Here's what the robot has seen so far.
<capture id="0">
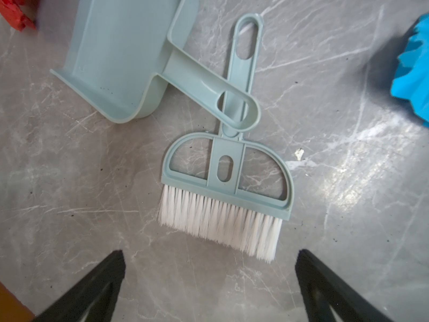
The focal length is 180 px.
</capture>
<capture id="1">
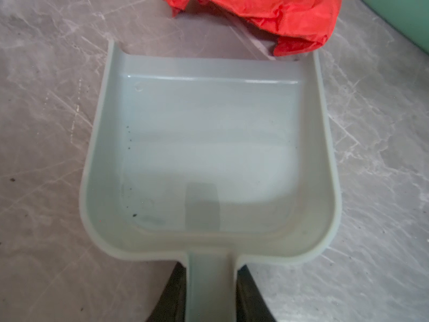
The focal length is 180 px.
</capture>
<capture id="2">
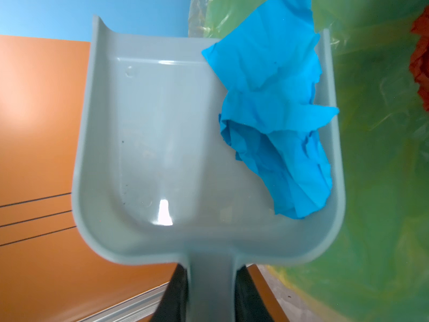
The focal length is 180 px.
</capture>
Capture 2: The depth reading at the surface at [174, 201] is 103 millimeters.
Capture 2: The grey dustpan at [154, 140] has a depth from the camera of 105 millimeters.
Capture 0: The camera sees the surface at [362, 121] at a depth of 119 millimeters.
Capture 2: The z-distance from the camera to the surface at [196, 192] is 104 millimeters.
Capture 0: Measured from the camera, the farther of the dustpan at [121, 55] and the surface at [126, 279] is the surface at [126, 279].
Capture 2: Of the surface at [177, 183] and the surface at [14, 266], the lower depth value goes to the surface at [177, 183].
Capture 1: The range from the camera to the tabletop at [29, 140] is 107 millimeters.
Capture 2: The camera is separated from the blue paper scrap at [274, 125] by 87 millimeters.
